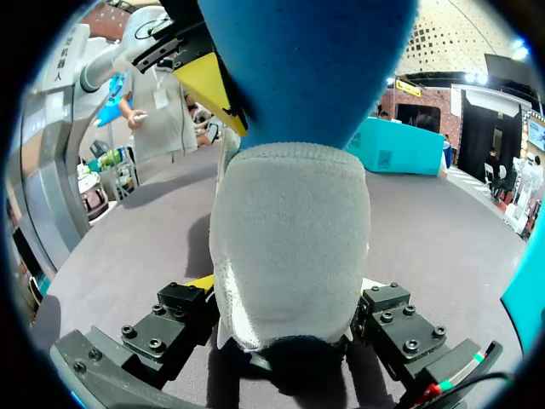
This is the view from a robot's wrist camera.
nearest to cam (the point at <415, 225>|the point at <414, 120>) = The point at <415, 225>
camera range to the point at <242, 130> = 6.0 cm
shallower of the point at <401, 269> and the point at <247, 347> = The point at <247, 347>
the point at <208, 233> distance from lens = 21.3 cm
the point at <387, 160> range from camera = 40.1 cm
